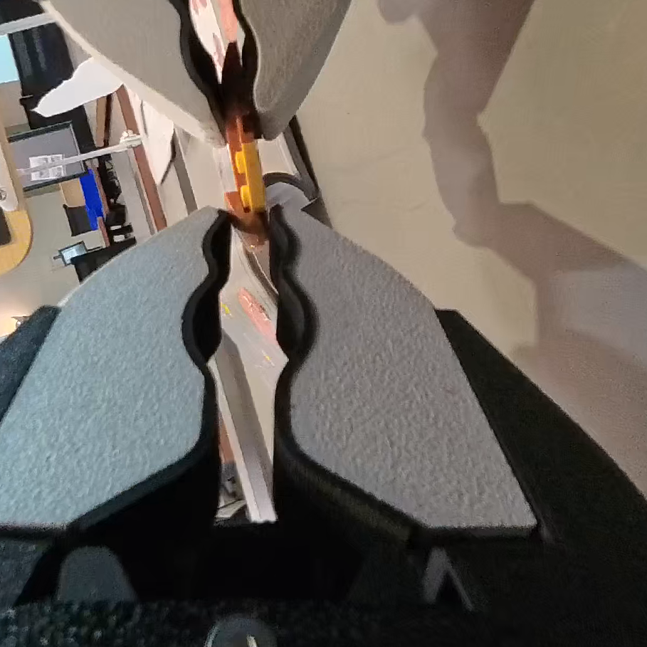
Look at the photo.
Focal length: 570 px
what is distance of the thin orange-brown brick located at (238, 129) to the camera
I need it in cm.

Roughly 12.7 cm from the viewpoint.

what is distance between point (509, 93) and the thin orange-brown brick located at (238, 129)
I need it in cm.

It's about 6.3 cm.

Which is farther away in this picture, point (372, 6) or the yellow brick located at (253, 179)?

The more distant is point (372, 6).

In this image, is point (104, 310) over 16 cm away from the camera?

No

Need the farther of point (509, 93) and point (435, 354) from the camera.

Point (509, 93), by depth.

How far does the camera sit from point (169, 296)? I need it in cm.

I'd estimate 9.4 cm.

